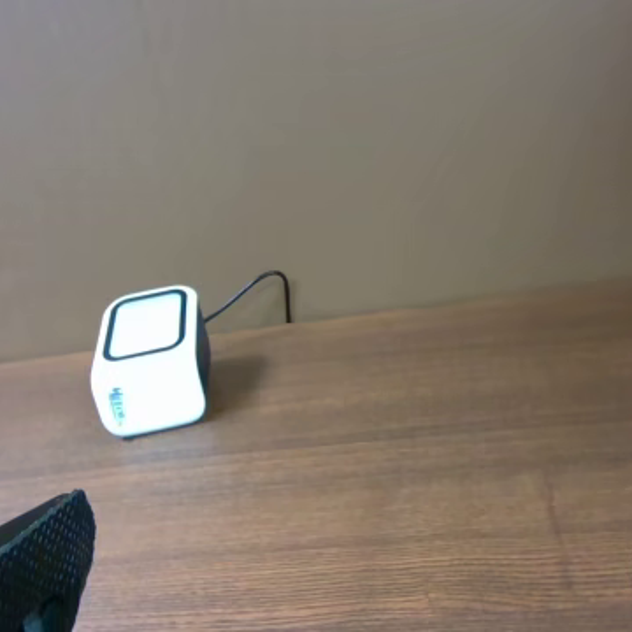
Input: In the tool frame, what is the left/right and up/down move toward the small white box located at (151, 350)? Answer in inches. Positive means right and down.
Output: (-7.3, 6.3)
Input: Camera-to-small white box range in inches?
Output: 19.2
